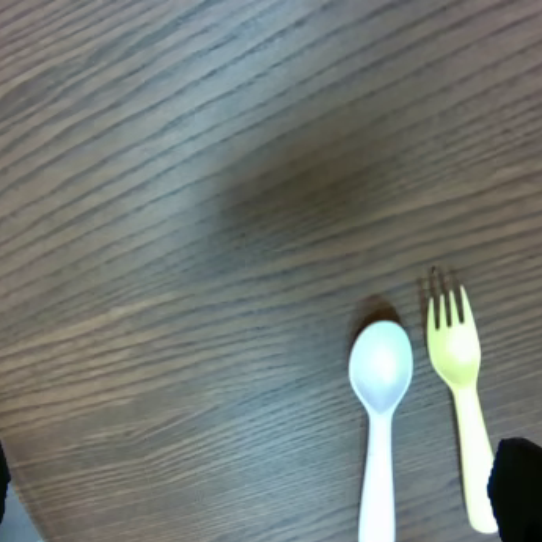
> How far forward is the green fork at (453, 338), measured from the fingertips along where the gripper points? A rough figure will do. Tell me briefly.
Close to 15 cm.
> What side-to-side motion aligns the claw with the green fork? A rough figure will do. Tell me briefly.
Approximately 11 cm right.
